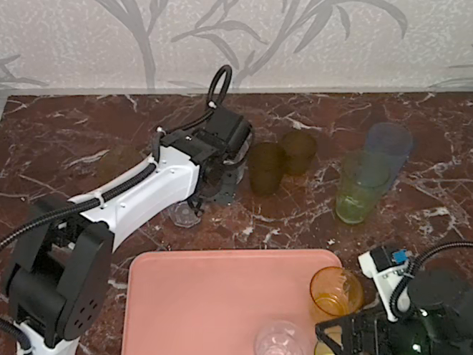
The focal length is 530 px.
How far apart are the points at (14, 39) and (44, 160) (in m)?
0.280
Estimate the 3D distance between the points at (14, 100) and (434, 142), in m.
0.961
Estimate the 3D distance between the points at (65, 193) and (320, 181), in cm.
51.9
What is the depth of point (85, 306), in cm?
53.2
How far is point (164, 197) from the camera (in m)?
0.638
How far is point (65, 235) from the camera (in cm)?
56.8
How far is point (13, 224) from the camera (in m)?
1.021
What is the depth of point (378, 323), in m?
0.646
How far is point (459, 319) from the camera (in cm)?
54.8
